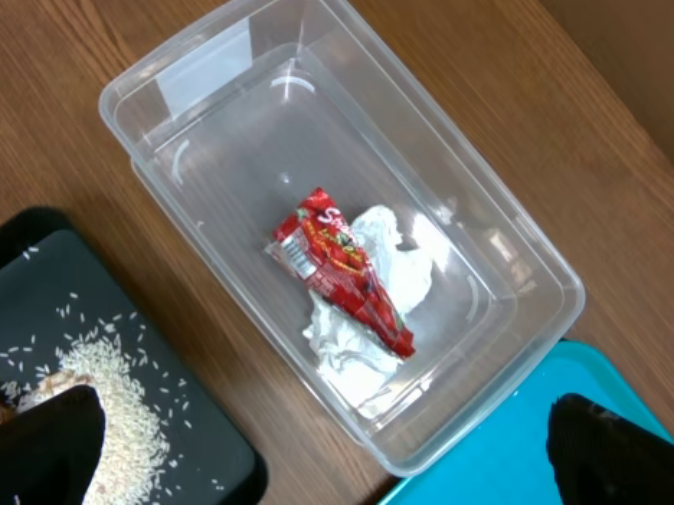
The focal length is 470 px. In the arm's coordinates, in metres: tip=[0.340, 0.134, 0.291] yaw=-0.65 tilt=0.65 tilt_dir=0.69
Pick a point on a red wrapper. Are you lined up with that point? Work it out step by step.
Red wrapper: at (321, 252)
Spot straight below the gripper: (264, 350)
Gap right in the image ≈ 0.036 m
Gap up in the image ≈ 0.072 m
Image right, in the arm's axes = (cos(yaw), sin(yaw)) = (cos(-0.65), sin(-0.65)) = (0.796, -0.605)
Image up, in the arm's axes = (-sin(yaw), cos(yaw)) = (0.605, 0.796)
Move = gap right · image right + gap up · image up = 0.036 · (0.796, -0.605) + 0.072 · (0.605, 0.796) = (0.072, 0.036) m
New position = tip + move = (0.340, 0.134) + (0.072, 0.036) = (0.412, 0.170) m
Distance to move = √(0.072² + 0.036²) = 0.080 m
Lined up (within 0.02 m)? 0.080 ≥ 0.02, so no
